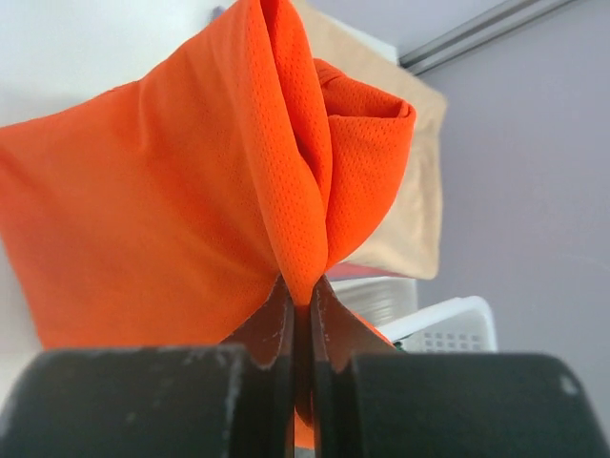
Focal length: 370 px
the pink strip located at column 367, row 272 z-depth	380 mm.
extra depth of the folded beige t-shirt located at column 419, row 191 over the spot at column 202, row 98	273 mm.
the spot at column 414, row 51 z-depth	535 mm.
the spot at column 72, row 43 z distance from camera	302 mm.
